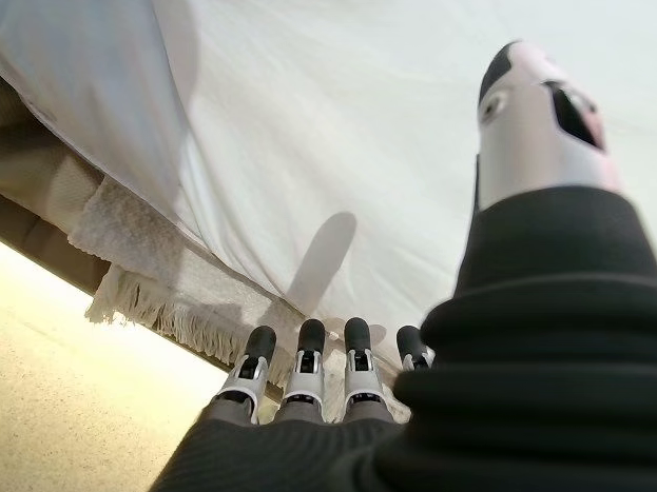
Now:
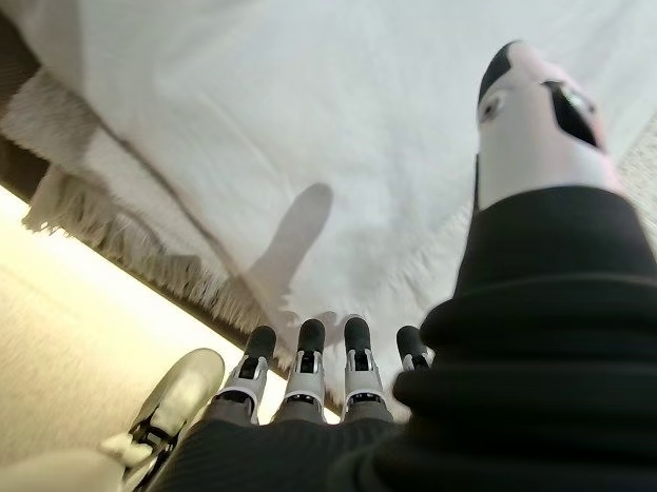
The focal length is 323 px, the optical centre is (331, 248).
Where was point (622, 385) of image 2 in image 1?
on the gripper
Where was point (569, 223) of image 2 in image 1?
on the gripper
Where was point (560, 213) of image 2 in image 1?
on the gripper
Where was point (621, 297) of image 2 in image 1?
on the gripper
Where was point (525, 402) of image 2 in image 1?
on the gripper
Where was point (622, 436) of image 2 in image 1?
on the gripper
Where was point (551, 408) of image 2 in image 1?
on the gripper
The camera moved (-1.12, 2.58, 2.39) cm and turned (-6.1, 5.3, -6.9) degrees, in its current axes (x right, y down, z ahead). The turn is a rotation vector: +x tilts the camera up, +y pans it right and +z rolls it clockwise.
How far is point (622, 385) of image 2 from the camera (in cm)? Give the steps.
In image 1: it moves with the camera, so can't triangulate
Estimated depth: about 4.2 cm
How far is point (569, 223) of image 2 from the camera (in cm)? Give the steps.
In image 1: it moves with the camera, so can't triangulate
Estimated depth: about 5.9 cm
